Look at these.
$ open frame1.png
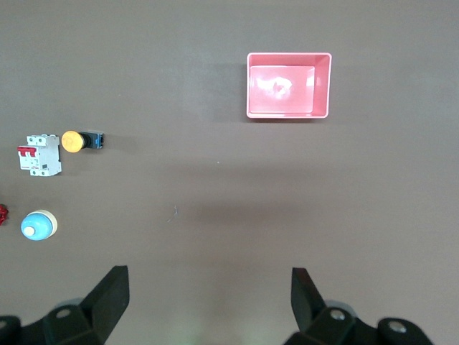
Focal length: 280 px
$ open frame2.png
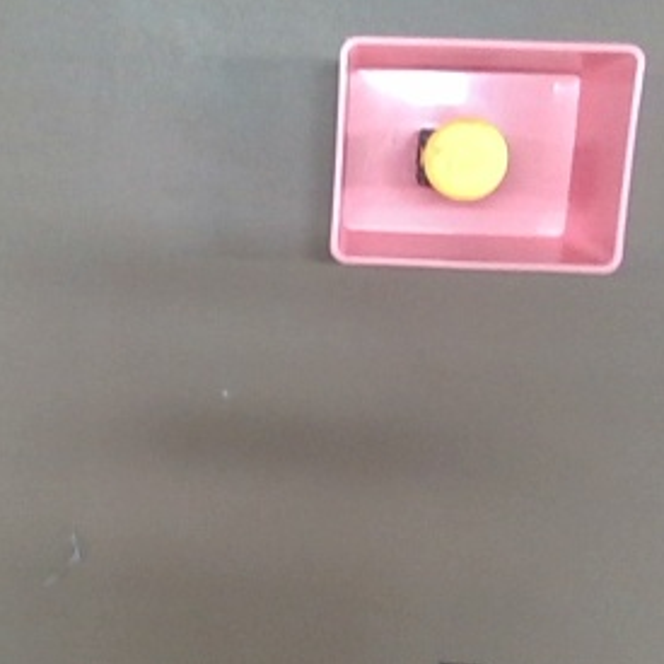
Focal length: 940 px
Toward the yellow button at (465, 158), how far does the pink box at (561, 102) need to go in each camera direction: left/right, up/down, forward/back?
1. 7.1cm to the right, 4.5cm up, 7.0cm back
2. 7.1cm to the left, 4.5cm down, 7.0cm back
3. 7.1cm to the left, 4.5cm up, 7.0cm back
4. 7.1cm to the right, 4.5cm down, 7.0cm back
2
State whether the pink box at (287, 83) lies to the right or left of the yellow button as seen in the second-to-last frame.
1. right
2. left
1
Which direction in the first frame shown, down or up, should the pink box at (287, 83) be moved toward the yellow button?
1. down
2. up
1
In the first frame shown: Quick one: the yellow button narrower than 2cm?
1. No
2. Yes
1
